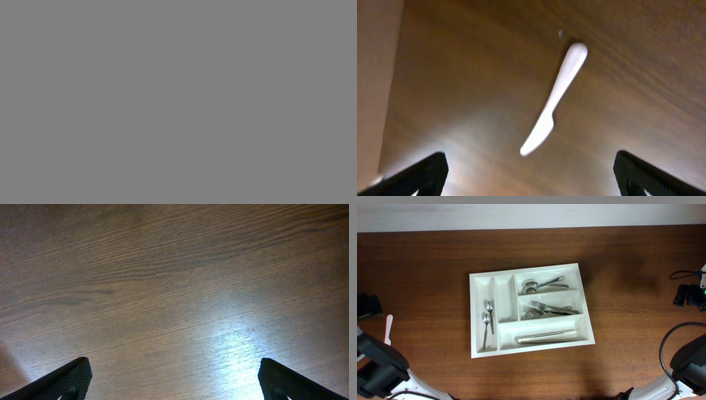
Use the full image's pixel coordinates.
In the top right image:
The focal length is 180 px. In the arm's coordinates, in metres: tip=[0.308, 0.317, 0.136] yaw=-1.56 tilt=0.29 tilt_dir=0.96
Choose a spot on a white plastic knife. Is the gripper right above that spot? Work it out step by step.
White plastic knife: at (554, 98)
Going straight down, the gripper lands at: (557, 94)
Error right in the picture ≈ -0.004 m
Error up in the picture ≈ -0.006 m
Picture right, in the arm's axes = (cos(yaw), sin(yaw)) = (cos(-1.56), sin(-1.56)) = (0.011, -1.000)
Picture up, in the arm's axes = (-sin(yaw), cos(yaw)) = (1.000, 0.011)
Move = error right * picture right + error up * picture up = -0.004 * (0.011, -1.000) + (-0.006) * (1.000, 0.011) = (-0.006, 0.004) m
Target = tip + move = (0.308, 0.317) + (-0.006, 0.004) = (0.302, 0.321) m
Distance to move = sqrt((-0.006)^2 + 0.004^2) = 0.007 m
Lined up (within 0.02 m)? 0.007 < 0.02, so yes
